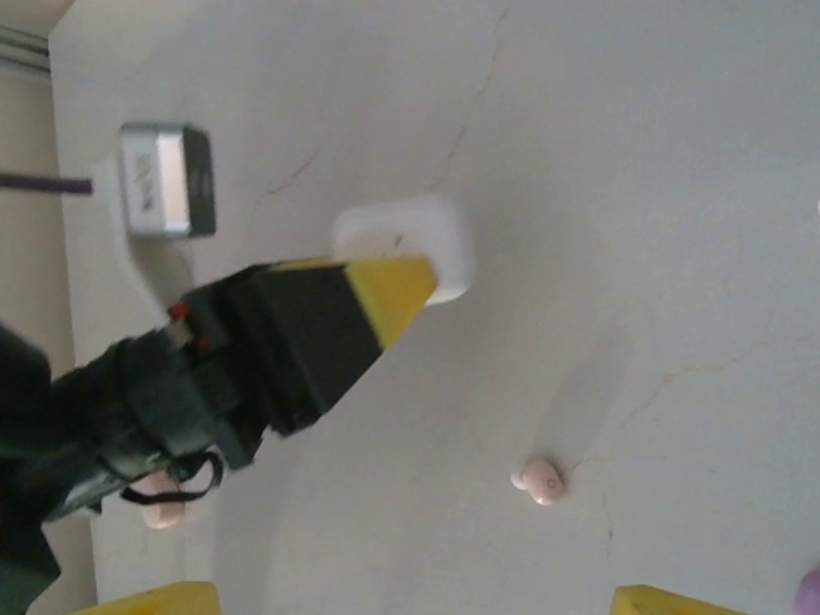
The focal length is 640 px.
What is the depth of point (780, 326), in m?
0.234
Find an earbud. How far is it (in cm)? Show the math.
Pixel: (540, 478)
Edges: (523, 465), (558, 499)
Size in pixels = √((558 − 523)² + (499 − 465)²) = 49 px
Real size ≈ 2.3 cm
Depth = focal length × real size ÷ size in pixels = 640 × 2.3 ÷ 49 = 30.0 cm
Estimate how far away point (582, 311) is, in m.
0.289
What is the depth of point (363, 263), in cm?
23.4
